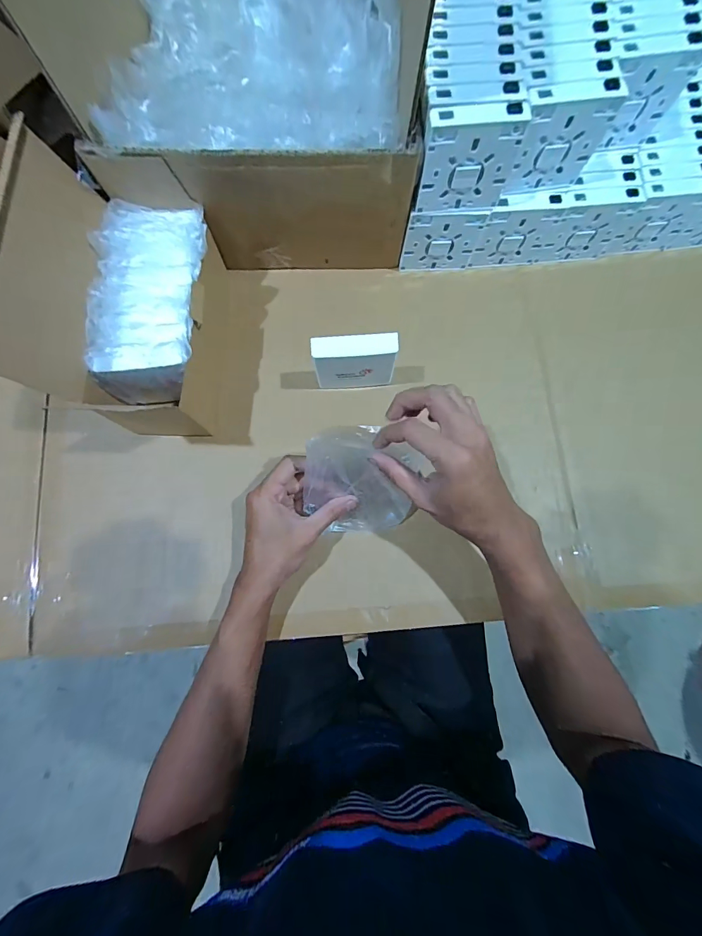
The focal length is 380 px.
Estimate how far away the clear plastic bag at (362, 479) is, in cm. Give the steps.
Endpoints: (303, 470), (432, 470)
True size ≈ 12.9 cm
Size in the image = 432 - 303 = 129 px
Depth = focal length × true size / size in the image = 380 × 12.9 / 129 = 38.0 cm
